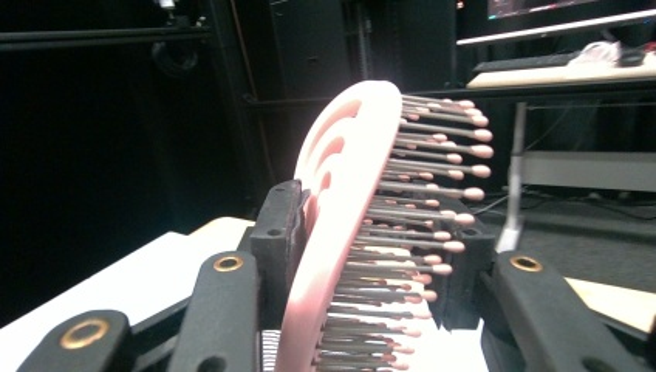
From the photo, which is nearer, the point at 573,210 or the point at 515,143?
the point at 515,143

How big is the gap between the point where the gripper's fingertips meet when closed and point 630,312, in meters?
0.342

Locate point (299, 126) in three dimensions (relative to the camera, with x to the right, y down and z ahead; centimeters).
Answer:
(-10.9, -23.3, 131.5)

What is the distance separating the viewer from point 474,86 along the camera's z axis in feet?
3.397

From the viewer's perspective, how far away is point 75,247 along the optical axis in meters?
1.017

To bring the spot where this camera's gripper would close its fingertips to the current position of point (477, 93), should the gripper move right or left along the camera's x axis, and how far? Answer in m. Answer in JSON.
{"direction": "right", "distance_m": 0.390}

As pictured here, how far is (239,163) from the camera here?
1.411m

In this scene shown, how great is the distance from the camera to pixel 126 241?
1.147 metres

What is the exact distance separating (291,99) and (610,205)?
5.281ft

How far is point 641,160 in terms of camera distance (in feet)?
4.099

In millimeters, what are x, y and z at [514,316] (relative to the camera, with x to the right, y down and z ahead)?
(34, 24, 61)

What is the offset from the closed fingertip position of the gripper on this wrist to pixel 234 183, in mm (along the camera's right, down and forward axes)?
(-420, -17, 1378)

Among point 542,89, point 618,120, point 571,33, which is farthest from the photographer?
point 618,120

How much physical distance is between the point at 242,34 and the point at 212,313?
1379 mm

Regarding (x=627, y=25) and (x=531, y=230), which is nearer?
(x=627, y=25)

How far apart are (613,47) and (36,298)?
5.625 ft

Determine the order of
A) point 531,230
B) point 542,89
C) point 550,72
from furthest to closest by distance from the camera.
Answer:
point 531,230
point 550,72
point 542,89

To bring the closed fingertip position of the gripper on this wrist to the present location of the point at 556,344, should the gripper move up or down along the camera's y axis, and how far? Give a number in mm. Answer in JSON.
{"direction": "down", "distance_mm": 18}

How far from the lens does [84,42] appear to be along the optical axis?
890 millimetres

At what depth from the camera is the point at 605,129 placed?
1.358m

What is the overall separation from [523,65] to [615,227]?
0.919m

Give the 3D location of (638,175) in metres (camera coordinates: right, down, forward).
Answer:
(1.182, -0.039, 1.270)

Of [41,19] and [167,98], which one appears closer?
[41,19]

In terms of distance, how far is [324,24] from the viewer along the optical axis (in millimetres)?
1313

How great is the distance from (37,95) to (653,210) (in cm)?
244.3

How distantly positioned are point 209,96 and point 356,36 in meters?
0.865

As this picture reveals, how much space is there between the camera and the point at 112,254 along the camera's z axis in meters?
1.113
